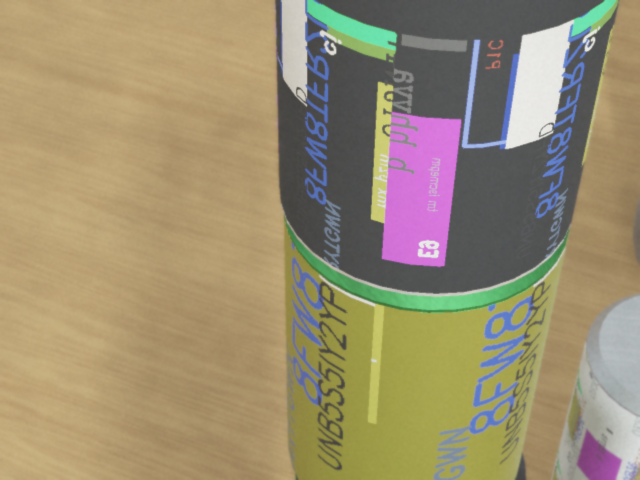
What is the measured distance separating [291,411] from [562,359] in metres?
0.28

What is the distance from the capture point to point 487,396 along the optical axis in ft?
1.03

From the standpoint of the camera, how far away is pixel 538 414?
1.888ft

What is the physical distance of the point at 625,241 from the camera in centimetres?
66.0

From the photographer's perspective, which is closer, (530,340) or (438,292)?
(438,292)

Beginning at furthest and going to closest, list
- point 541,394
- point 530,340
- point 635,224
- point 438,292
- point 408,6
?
point 635,224 > point 541,394 > point 530,340 > point 438,292 > point 408,6

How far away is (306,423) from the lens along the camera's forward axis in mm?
344

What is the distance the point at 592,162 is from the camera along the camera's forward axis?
70.7 centimetres

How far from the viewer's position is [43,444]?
561 millimetres

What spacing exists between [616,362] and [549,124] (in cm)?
21.3

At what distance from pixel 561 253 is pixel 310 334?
6.8 cm

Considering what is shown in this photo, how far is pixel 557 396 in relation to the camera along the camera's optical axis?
583 millimetres

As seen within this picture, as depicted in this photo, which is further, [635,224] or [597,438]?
[635,224]

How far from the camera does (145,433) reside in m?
0.57

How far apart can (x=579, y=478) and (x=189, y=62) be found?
1.338ft

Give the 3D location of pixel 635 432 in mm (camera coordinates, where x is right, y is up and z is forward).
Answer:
(114, -70, 435)

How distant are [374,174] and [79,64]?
551mm

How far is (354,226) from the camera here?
26.9 centimetres

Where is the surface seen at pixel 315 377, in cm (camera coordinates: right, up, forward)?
(-0.1, -3.7, 32.4)

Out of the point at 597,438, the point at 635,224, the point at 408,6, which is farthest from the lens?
the point at 635,224

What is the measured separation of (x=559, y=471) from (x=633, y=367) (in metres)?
0.08

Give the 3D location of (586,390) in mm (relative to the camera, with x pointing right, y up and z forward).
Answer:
(100, -57, 452)

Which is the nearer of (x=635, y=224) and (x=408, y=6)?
(x=408, y=6)
